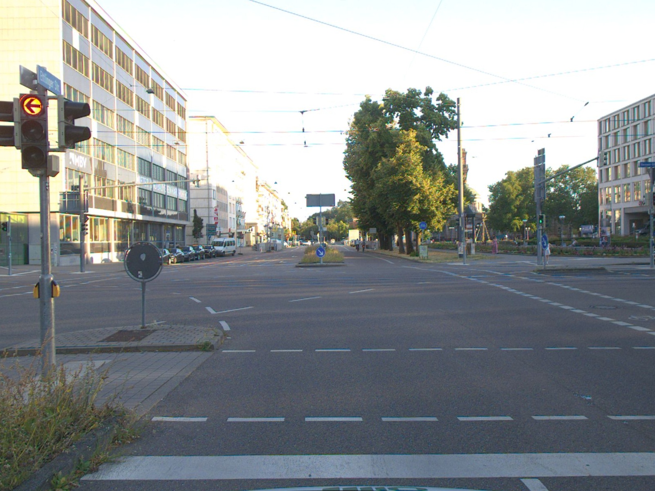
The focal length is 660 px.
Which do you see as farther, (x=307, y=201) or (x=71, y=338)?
(x=307, y=201)

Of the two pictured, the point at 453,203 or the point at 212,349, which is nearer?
the point at 212,349

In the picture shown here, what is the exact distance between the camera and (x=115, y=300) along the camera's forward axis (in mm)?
18852

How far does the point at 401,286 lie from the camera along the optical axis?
70.9 ft

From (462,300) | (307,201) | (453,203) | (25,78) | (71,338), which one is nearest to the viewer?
(25,78)

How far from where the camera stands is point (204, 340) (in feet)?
33.2

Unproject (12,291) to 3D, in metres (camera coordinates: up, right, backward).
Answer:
(-1.59, -11.55, -24.42)

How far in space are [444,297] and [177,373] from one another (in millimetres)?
11114

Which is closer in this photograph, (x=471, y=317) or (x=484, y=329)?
(x=484, y=329)

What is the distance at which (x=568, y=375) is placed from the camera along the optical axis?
784 centimetres

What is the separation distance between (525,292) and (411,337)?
8.73 meters

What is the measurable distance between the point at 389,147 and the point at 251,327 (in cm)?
5670

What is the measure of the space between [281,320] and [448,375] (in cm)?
600

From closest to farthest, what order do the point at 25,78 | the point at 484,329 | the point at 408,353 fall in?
the point at 25,78 → the point at 408,353 → the point at 484,329

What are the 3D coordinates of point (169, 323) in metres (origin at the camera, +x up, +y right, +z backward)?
(-1.50, -3.19, -13.41)

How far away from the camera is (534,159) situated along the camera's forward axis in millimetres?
44761

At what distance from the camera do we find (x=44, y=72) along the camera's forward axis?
24.6 feet

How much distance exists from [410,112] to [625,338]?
58.4m

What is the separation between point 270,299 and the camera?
58.8ft

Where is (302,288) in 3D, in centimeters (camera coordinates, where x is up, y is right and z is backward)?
(-133, -81, -2145)

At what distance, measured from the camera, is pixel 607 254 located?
4786 centimetres

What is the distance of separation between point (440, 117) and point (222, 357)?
6129cm

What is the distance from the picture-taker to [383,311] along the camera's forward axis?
48.9ft
